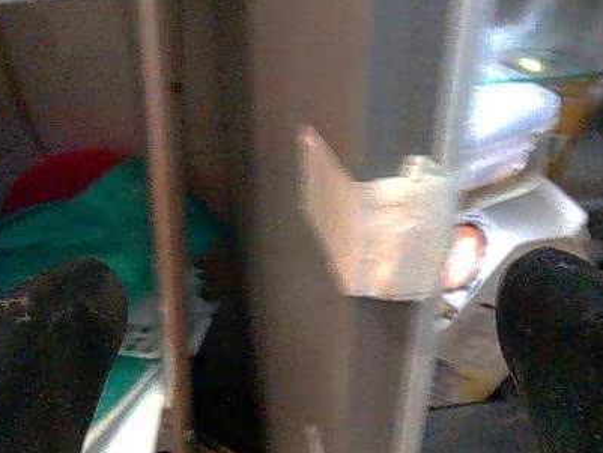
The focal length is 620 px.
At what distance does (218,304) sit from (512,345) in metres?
0.477

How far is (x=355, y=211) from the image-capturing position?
171 mm

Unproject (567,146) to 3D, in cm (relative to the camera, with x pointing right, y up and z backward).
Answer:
(19.5, 5.8, -46.3)

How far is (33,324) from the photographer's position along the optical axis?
71 mm

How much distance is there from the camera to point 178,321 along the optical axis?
404mm

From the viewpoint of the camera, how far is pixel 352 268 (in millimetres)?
179

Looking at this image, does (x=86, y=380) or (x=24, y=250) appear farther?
(x=24, y=250)

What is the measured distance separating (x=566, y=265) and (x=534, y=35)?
30.2 cm

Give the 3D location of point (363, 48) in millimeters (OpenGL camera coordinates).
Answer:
(15, 42, -150)

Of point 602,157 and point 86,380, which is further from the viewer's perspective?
point 602,157

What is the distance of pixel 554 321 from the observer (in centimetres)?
8.4

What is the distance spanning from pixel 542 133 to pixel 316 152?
0.762ft

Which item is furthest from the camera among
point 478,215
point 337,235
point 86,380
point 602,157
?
point 602,157

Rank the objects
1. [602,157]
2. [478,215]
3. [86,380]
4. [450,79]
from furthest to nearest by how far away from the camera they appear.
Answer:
1. [602,157]
2. [478,215]
3. [450,79]
4. [86,380]

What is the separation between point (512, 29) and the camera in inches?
14.17

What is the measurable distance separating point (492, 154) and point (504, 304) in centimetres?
29.3

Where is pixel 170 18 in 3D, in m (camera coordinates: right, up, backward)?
(-0.064, 0.100, -0.300)

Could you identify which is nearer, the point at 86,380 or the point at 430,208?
the point at 86,380

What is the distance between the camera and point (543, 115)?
0.384m

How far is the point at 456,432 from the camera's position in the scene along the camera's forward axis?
0.463m

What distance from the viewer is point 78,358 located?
81 mm

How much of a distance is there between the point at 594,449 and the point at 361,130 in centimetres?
10.2

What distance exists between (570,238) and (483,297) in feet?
0.209
